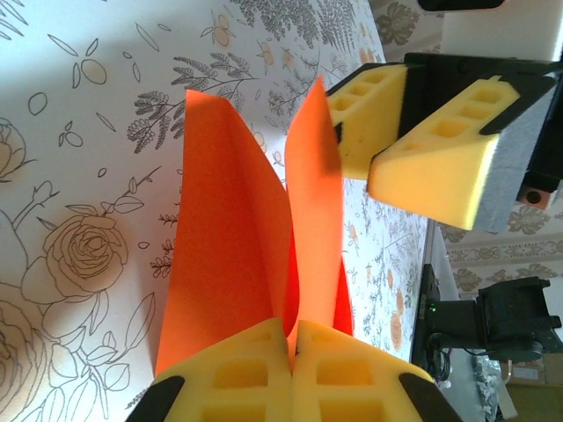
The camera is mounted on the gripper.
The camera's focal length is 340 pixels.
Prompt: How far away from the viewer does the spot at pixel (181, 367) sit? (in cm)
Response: The spot at pixel (181, 367) appears at a camera distance of 6.6 centimetres.

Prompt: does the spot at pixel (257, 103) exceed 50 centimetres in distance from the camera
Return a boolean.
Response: False

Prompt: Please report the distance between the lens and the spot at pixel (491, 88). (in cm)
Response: From the viewpoint of this photo, the spot at pixel (491, 88) is 12.5 centimetres away.

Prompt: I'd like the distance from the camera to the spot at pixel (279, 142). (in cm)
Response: The estimated depth of the spot at pixel (279, 142) from the camera is 22.5 centimetres.

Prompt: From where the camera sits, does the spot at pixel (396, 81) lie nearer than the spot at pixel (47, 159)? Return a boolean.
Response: False

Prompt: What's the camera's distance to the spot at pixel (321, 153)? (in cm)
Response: The spot at pixel (321, 153) has a depth from the camera of 11.7 centimetres.

